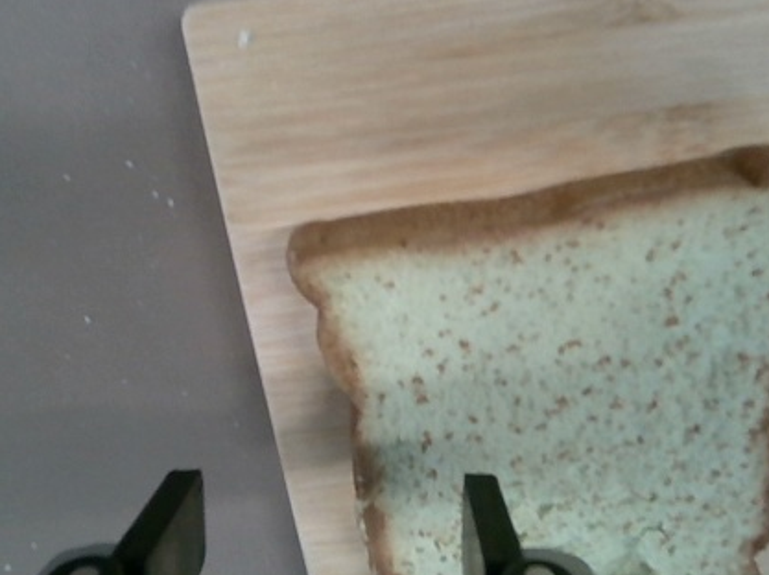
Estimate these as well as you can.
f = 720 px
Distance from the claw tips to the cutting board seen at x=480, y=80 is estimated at 10.3 centimeters.
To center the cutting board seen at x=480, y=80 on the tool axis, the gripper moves 3.2 centimeters to the right and 9.7 centimeters up.
